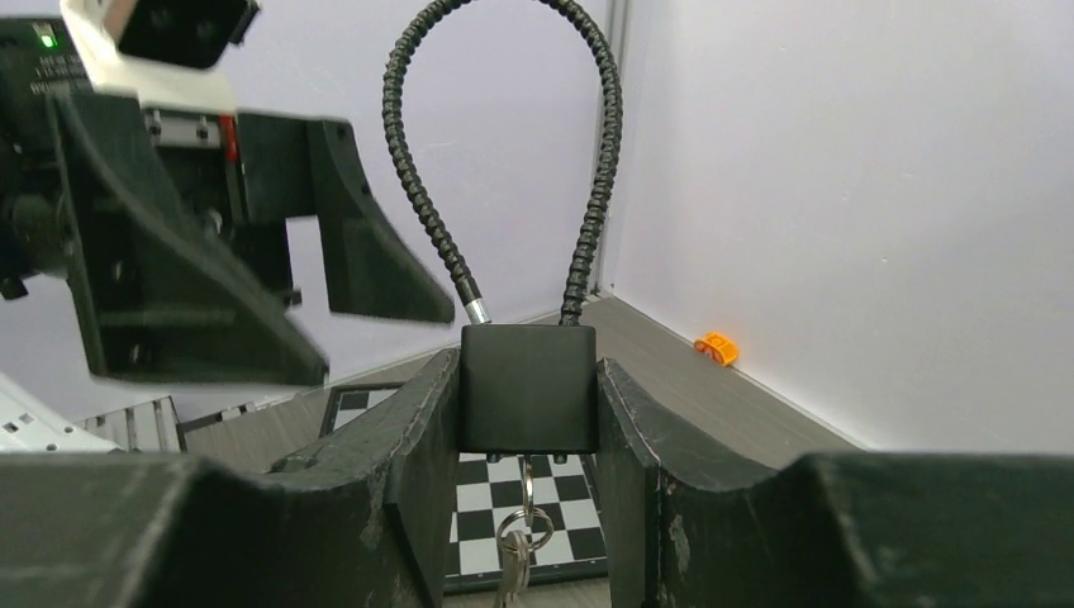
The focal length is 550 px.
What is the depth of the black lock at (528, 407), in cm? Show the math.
Physical size: about 3.0 cm
Edge pixels: (528, 326), (528, 452)
Size in pixels = 452 - 326 = 126 px
Depth = focal length * physical size / size in pixels = 550 * 3.0 / 126 = 13.1 cm
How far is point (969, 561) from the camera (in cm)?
3.0
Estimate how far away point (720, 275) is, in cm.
85.1
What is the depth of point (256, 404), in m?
0.751
